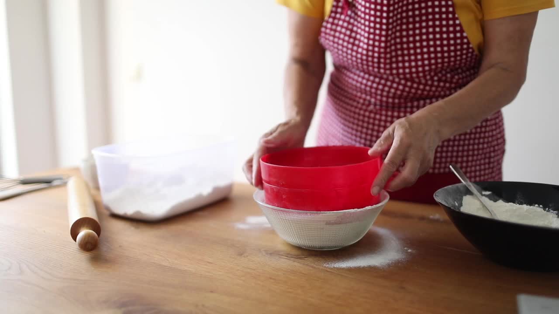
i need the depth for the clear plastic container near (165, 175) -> 112.9 centimetres.
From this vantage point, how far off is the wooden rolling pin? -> 98.3 centimetres.
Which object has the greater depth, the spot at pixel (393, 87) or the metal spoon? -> The spot at pixel (393, 87).
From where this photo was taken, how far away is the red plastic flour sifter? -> 87.4 centimetres.
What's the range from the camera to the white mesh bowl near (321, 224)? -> 89.3 centimetres.
